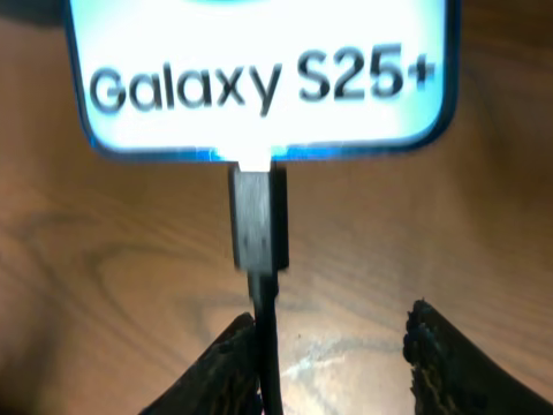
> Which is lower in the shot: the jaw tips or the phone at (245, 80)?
the jaw tips
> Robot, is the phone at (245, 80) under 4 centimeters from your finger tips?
no
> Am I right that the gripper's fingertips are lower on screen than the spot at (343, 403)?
no
